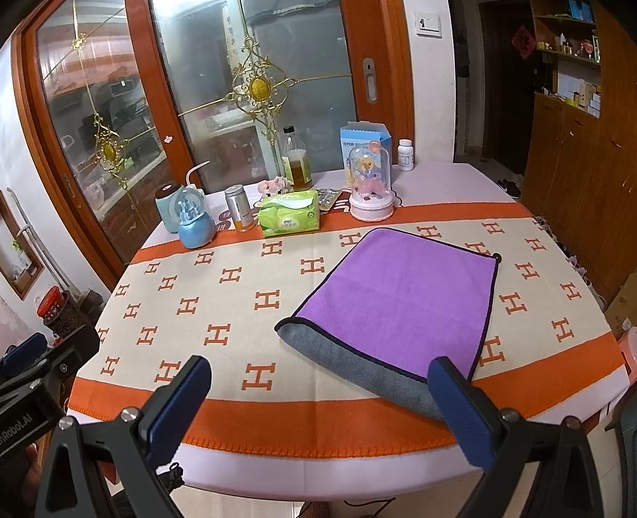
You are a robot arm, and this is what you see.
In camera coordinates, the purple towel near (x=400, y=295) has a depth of 421 mm.
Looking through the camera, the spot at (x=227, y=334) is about 418 mm away.
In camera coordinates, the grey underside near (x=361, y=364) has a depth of 335 mm.
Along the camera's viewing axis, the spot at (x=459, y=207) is 611 mm out.
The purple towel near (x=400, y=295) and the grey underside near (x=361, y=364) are 143 mm apart.
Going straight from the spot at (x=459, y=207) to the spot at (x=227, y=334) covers 617 mm.
